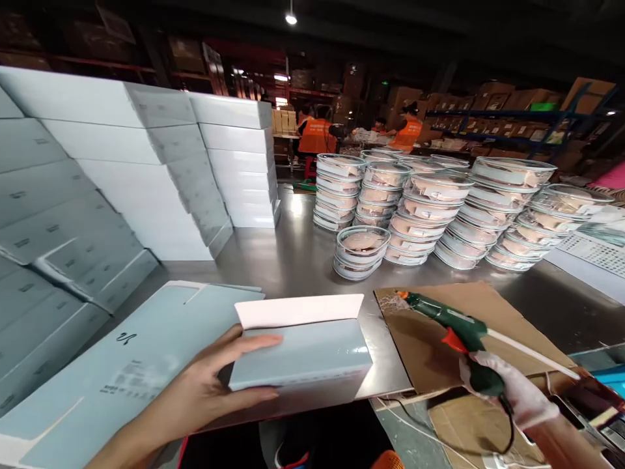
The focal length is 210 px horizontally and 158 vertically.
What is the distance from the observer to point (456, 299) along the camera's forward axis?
0.45 m

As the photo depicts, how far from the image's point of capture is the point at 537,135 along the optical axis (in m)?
2.47

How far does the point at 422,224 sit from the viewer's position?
498mm

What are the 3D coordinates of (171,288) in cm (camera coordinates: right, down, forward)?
(-29.7, 15.4, 49.2)

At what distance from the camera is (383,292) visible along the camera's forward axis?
19.22 inches

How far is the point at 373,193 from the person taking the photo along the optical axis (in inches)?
22.74

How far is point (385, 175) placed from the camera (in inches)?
20.69

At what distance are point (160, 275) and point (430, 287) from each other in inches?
28.67

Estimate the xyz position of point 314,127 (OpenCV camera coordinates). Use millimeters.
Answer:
(33, -1971, 2906)

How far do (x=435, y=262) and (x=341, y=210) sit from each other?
0.39 meters

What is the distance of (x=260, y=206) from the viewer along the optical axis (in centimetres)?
138.9

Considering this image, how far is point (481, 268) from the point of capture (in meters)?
0.61

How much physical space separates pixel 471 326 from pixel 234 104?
74.9 cm

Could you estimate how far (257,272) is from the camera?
0.93 metres

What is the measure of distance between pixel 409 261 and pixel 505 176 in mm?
359

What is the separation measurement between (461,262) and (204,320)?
673 mm

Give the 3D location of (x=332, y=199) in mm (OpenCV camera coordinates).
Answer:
(68, -154, 685)
